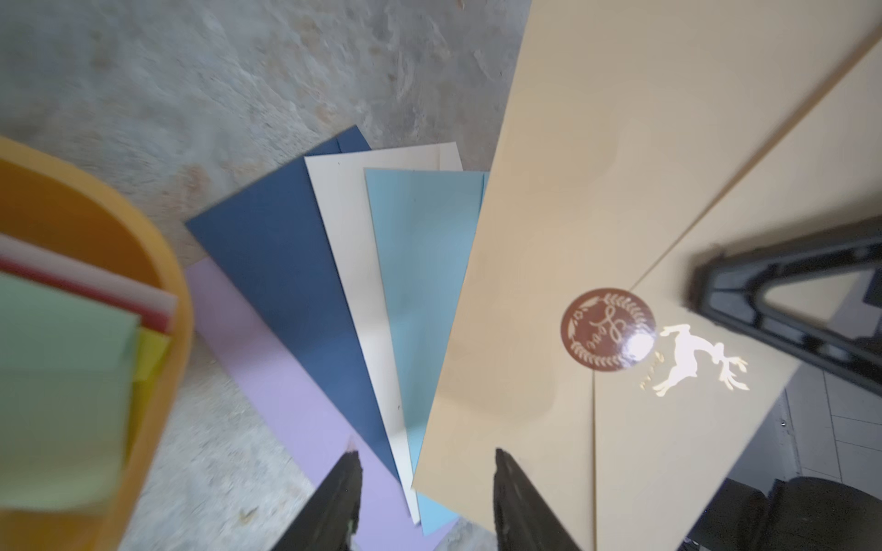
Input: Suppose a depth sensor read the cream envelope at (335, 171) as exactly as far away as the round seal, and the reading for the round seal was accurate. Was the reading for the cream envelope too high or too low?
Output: Too low
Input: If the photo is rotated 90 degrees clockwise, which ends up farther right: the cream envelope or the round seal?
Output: The cream envelope
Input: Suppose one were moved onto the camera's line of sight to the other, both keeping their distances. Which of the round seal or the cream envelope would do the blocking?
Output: The round seal
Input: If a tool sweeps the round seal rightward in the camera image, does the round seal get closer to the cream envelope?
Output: No
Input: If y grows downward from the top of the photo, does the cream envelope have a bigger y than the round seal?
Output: No
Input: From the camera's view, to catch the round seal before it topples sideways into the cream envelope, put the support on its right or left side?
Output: Left
